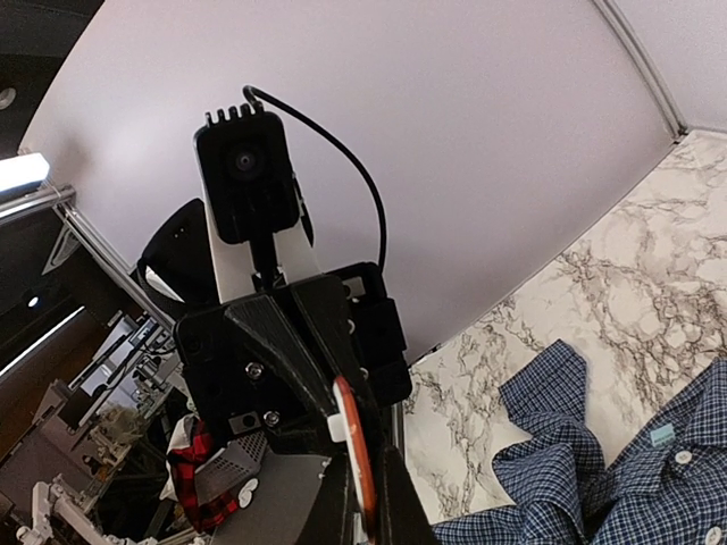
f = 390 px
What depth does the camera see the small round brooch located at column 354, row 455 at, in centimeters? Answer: 8.2 cm.
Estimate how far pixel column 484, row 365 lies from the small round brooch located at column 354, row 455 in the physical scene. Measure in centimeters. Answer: 49.3 cm.
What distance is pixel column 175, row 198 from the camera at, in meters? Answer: 0.667 m.
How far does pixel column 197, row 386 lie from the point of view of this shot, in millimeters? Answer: 157 mm.
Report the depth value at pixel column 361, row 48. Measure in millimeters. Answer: 558 mm.
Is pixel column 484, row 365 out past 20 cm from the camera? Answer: Yes.
